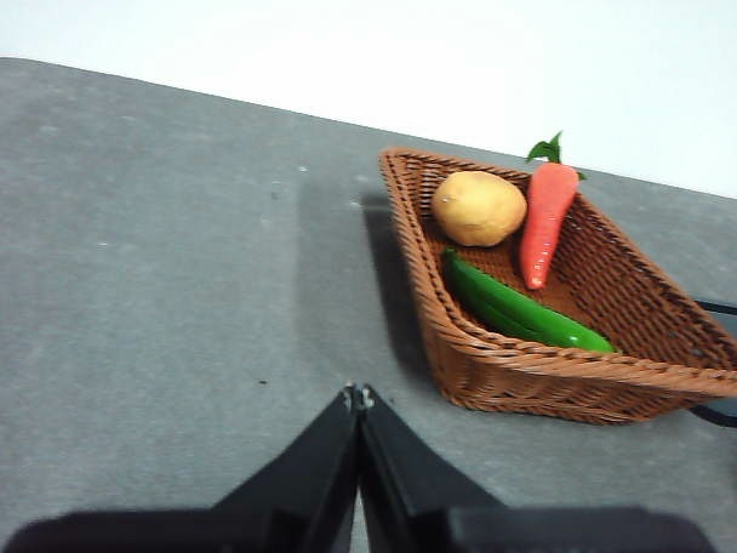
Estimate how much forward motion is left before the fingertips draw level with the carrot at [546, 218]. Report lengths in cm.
Close to 35.2 centimeters.

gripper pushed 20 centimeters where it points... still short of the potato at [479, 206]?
Yes

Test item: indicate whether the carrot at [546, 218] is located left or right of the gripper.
Pretty sure it's right.

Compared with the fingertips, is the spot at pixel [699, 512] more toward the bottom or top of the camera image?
The spot at pixel [699, 512] is closer to the bottom edge than the fingertips.

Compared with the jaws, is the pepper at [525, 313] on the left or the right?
The pepper at [525, 313]? right.

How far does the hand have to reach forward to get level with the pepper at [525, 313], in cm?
Roughly 21.9 centimeters.

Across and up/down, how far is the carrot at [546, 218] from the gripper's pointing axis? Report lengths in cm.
You'd move 15.7 centimeters right and 3.4 centimeters down.

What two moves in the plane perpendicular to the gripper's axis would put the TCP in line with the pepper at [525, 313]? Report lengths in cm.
The gripper should go 10.5 centimeters right and 6.5 centimeters down.

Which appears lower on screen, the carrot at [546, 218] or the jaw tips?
The jaw tips are lower in the image.

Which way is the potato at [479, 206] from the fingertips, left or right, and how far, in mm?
Approximately 96 millimeters right.

